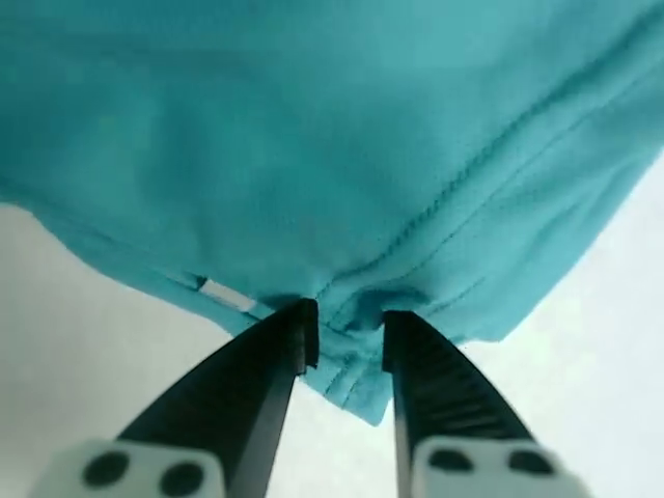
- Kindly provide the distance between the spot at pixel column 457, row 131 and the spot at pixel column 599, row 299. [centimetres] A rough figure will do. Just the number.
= 7
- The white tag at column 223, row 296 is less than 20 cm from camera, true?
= Yep.
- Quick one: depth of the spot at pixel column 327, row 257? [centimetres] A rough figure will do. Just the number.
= 13
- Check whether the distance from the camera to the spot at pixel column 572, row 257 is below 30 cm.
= Yep.
